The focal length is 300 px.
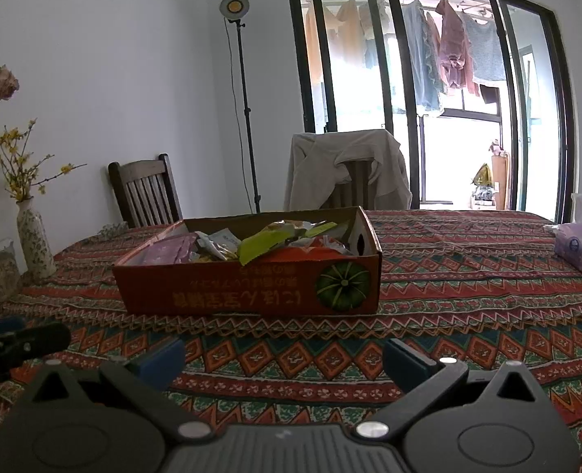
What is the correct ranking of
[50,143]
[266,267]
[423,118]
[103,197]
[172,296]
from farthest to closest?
1. [423,118]
2. [103,197]
3. [50,143]
4. [172,296]
5. [266,267]

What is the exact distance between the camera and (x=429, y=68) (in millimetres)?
2159

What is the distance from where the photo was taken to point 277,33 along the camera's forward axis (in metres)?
1.805

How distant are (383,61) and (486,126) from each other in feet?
7.454

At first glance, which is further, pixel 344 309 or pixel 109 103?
pixel 109 103

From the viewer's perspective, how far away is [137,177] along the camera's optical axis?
3.541 feet

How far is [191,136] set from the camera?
163.2 cm

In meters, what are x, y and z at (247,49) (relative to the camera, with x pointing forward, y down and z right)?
(1.815, -1.315, -0.292)

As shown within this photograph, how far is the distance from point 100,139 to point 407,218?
102.7 cm

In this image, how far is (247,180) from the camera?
2.017 m

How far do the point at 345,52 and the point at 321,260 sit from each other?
244.4cm

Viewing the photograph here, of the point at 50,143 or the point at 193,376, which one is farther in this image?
the point at 50,143

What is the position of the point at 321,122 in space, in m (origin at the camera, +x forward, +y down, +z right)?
(2.083, -0.830, 0.218)

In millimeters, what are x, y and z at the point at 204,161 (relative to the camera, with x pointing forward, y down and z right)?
(1786, -471, -525)

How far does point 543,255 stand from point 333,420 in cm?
49.9

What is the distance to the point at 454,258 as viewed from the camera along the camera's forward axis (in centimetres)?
43.6

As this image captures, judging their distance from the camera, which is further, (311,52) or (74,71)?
(311,52)

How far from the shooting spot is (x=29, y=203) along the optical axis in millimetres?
500

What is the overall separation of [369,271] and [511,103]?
7.991 feet

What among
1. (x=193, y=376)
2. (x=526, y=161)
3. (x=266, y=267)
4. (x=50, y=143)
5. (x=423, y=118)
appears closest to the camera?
(x=193, y=376)

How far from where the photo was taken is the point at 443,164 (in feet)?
10.860

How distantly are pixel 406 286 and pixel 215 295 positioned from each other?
23.8 cm

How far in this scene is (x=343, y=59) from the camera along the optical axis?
201.3cm
